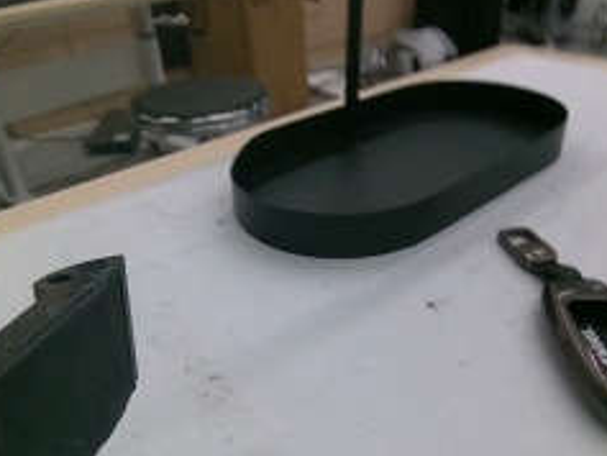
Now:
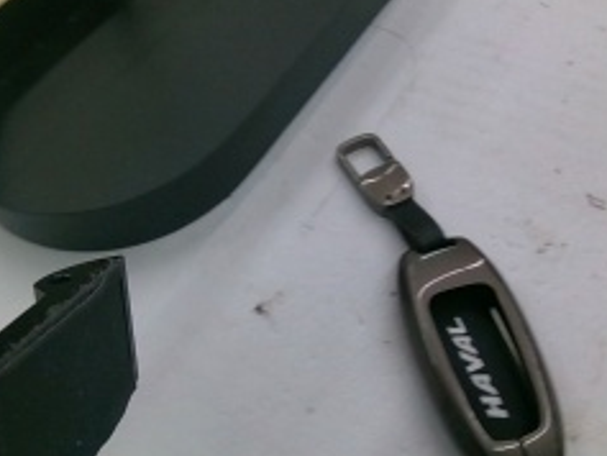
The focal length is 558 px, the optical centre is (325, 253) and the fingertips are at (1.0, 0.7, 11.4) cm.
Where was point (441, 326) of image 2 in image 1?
[576, 324]
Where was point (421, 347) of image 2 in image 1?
[557, 337]
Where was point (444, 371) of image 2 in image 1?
[578, 348]
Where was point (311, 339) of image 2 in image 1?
[468, 327]
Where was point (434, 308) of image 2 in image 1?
[571, 309]
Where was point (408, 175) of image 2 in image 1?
[553, 249]
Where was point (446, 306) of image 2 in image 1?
[581, 317]
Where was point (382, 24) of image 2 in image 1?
[537, 179]
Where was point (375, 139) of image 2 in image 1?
[529, 230]
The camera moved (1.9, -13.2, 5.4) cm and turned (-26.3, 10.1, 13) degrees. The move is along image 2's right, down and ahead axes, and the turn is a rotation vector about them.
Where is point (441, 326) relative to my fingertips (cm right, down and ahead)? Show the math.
Same point in image 1: (576, 324)
Lens distortion: small
With the camera's turn undone = (576, 324) rotated by (26.3, -10.1, -13) degrees = (457, 16)
Disparity in y = 16 − 326 = -310 px
Pixels from centre = 16 − 253 = -237 px
Depth = (focal length × move down − pixels from centre × move ahead) ÷ disparity = (558 × (-13.2) − (-237) × 5.4) ÷ (-310) = (-7365.6 − (-1279.8)) ÷ (-310) = -6085.8 ÷ (-310) = 19.6 cm
Right of the camera = (x − centre x) × depth ÷ focal length = (441 − 325) × 19.6 ÷ 558 = 4.1 cm
Down from the camera = (y − centre y) × depth ÷ focal length = (326 − 253) × 19.6 ÷ 558 = 2.6 cm
Offset = (right, down, depth) − fingertips = (4.1, 2.6, 19.6) − (1.0, 0.7, 11.4) = (3.1, 1.9, 8.2) cm
Is that point where the fingertips would close? no
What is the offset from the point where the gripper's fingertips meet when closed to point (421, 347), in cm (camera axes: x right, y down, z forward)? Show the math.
Same point in image 1: (557, 337)
Lens distortion: small
With the camera's turn undone = (557, 337) rotated by (26.3, -10.1, -13) degrees = (441, 34)
Disparity in y = 34 − 347 = -313 px
Pixels from centre = 34 − 253 = -219 px
Depth = (focal length × move down − pixels from centre × move ahead) ÷ disparity = (558 × (-13.2) − (-219) × 5.4) ÷ (-313) = (-7365.6 − (-1182.6)) ÷ (-313) = -6183 ÷ (-313) = 19.8 cm
Right of the camera = (x − centre x) × depth ÷ focal length = (421 − 325) × 19.8 ÷ 558 = 3.4 cm
Down from the camera = (y − centre y) × depth ÷ focal length = (347 − 253) × 19.8 ÷ 558 = 3.3 cm
Offset = (right, down, depth) − fingertips = (3.4, 3.3, 19.8) − (1.0, 0.7, 11.4) = (2.4, 2.6, 8.4) cm
Is that point where the fingertips would close? no
